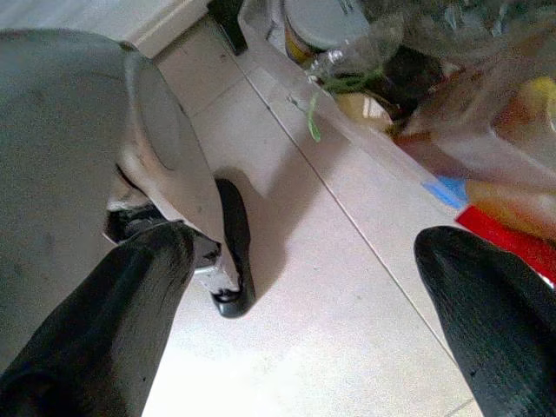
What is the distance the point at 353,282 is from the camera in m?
0.569

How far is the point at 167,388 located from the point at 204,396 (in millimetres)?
64

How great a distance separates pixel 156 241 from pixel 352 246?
0.512m

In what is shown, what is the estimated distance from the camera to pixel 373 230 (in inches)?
22.38

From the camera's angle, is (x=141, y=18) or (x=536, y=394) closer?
(x=536, y=394)

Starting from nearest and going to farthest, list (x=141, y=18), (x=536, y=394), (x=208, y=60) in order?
(x=536, y=394) < (x=141, y=18) < (x=208, y=60)

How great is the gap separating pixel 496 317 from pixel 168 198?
0.615 feet

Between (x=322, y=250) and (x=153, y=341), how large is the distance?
506 mm

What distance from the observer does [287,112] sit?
56.8 centimetres

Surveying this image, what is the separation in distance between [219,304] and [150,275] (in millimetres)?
508

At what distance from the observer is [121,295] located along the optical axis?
66mm

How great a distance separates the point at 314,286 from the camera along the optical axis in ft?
1.875

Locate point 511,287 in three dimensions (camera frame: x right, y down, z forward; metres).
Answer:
(0.044, 0.016, 0.066)

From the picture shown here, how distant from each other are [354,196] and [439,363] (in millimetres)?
302

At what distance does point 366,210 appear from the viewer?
56.9cm

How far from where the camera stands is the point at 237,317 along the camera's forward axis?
1.883ft

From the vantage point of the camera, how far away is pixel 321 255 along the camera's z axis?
571mm

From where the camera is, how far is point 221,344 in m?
0.578

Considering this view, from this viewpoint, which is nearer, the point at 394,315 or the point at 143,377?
the point at 143,377

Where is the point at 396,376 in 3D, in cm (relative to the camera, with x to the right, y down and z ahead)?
(19.2, 27.9, 56.8)

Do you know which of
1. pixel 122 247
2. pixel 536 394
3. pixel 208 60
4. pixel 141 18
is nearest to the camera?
pixel 536 394

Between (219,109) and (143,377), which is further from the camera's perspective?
(219,109)

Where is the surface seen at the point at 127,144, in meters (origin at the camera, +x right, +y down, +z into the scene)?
(-0.077, -0.031, 0.180)
